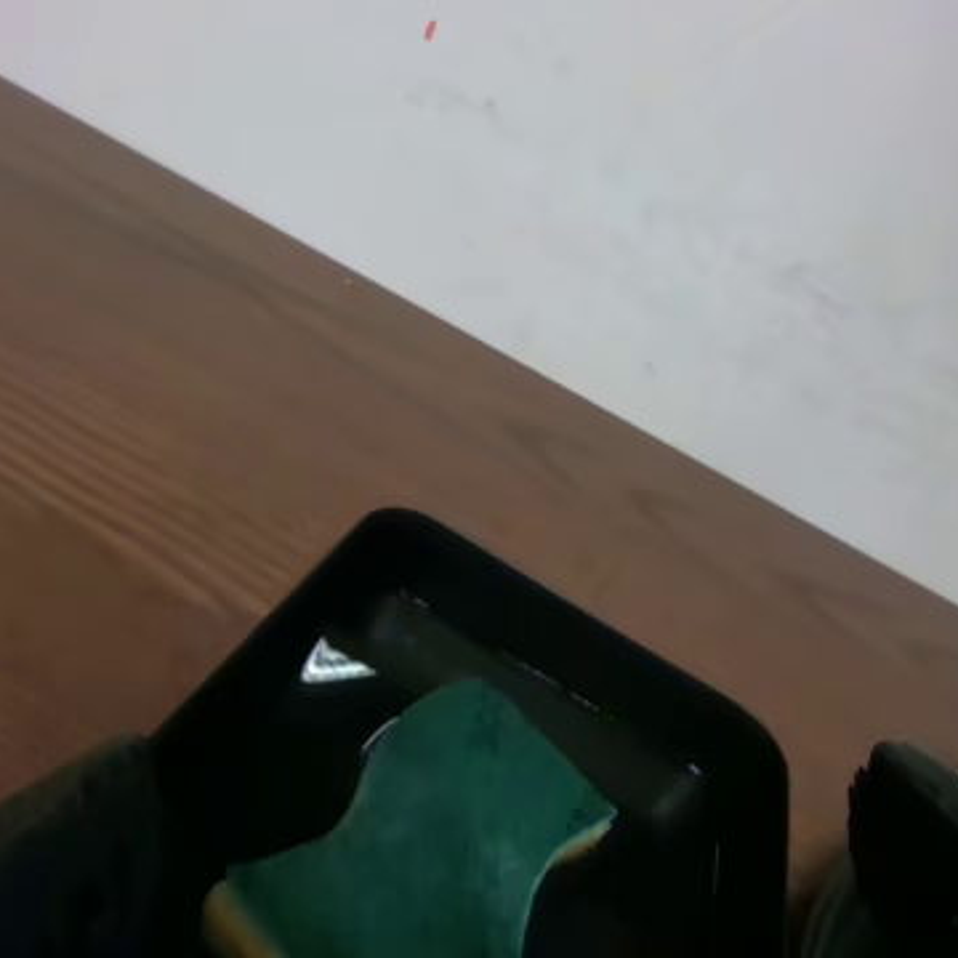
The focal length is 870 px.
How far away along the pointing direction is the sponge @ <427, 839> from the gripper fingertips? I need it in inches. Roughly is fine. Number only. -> 4
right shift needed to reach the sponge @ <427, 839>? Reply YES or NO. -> NO
